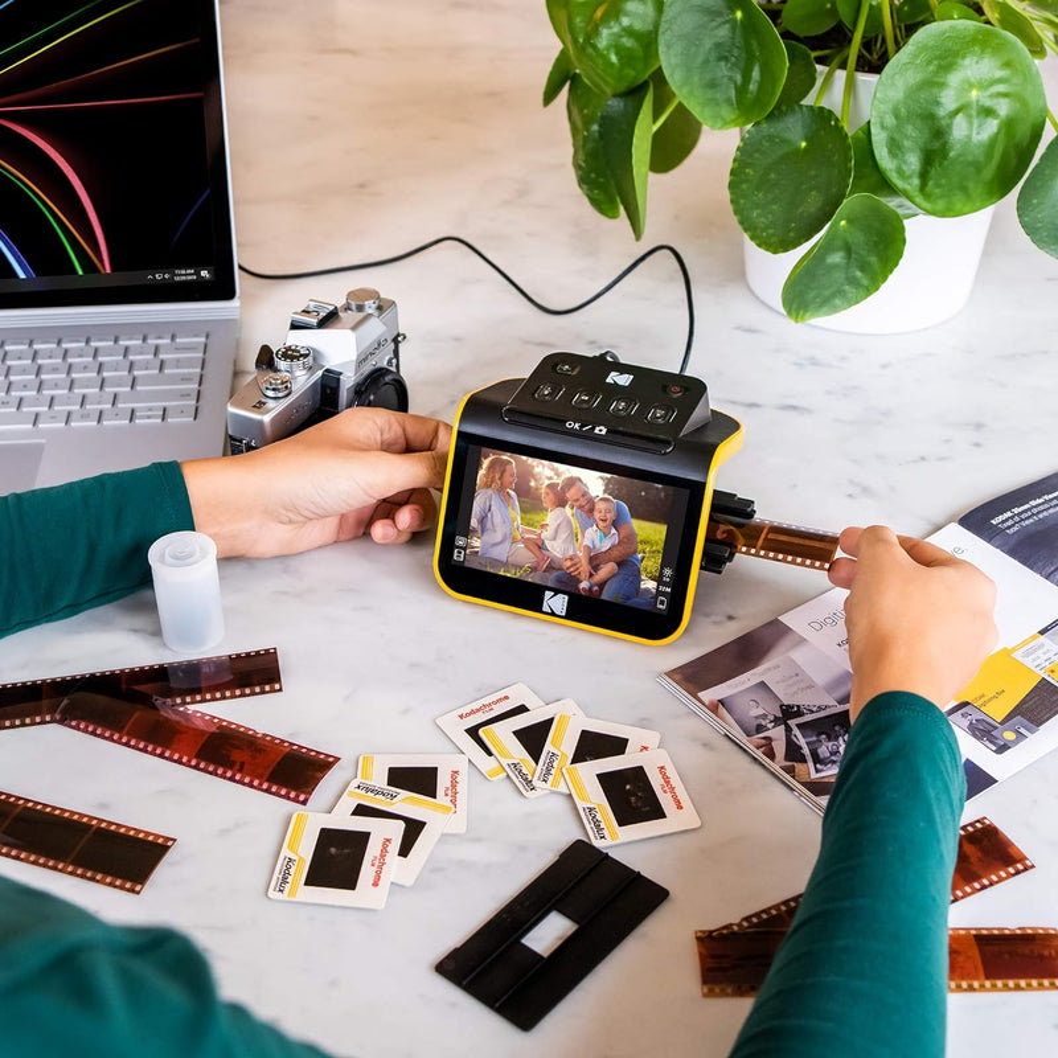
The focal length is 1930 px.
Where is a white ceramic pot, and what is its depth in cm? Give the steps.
Location: (915, 274)
Edge pixels: (743, 237), (971, 284)
Span in the image = sqrt((971 - 743)^2 + (284 - 237)^2) = 233 px
Real span ≈ 13.3 cm
Distance = focal length * real span / span in the image = 1930 * 13.3 / 233 = 110.2 cm
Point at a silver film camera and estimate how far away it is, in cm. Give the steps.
Location: (322, 370)
Edge pixels: (228, 434), (396, 320)
Span in the image = sqrt((396 - 228)^2 + (434 - 320)^2) = 203 px
Real span ≈ 10.1 cm
Distance = focal length * real span / span in the image = 1930 * 10.1 / 203 = 96.0 cm
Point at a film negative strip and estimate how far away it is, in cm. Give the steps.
Location: (967, 948)
Edge pixels: (700, 954), (1057, 930)
Span in the image = sqrt((1057 - 700)^2 + (954 - 930)^2) = 358 px
Real span ≈ 14.4 cm
Distance = focal length * real span / span in the image = 1930 * 14.4 / 358 = 77.6 cm
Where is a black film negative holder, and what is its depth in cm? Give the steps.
Location: (575, 958)
Edge pixels: (472, 995), (634, 870)
Span in the image = sqrt((634 - 472)^2 + (995 - 870)^2) = 205 px
Real span ≈ 8.2 cm
Distance = focal length * real span / span in the image = 1930 * 8.2 / 205 = 77.2 cm
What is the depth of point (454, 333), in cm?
113.3
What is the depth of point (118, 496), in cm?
91.0
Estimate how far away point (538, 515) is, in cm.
90.8
